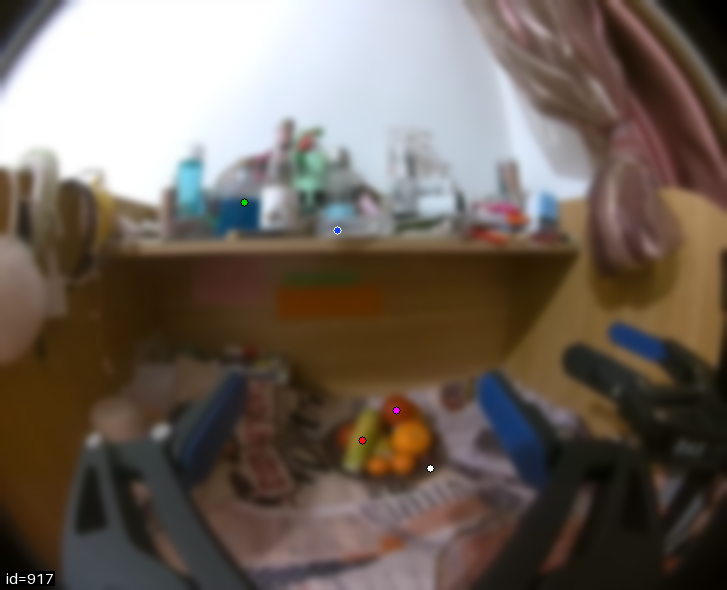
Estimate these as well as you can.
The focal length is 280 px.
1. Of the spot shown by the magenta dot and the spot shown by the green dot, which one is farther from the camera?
the spot shown by the magenta dot
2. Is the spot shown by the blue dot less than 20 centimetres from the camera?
nope
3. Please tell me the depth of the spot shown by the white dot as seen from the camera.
34.0 centimetres
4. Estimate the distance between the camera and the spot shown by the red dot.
36.9 centimetres
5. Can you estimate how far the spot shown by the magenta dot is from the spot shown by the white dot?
10.8 centimetres
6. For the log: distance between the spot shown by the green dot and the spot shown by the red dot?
37.1 centimetres
